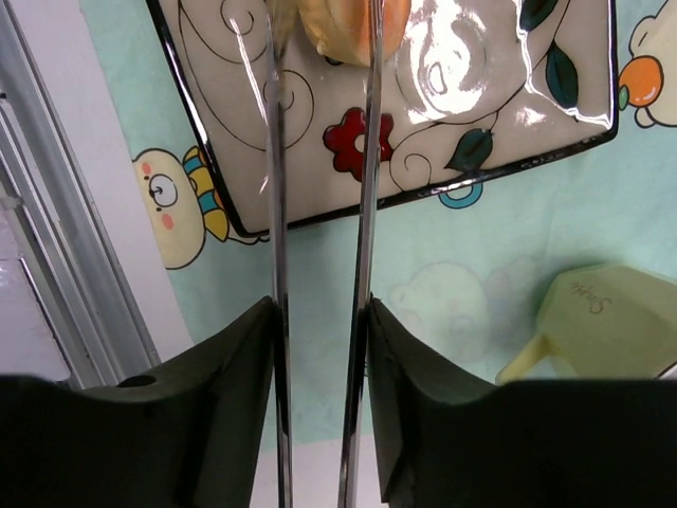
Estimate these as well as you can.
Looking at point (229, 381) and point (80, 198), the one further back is point (80, 198).
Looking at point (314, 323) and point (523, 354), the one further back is point (314, 323).
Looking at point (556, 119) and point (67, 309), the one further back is point (67, 309).
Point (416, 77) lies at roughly 213 mm from the camera.
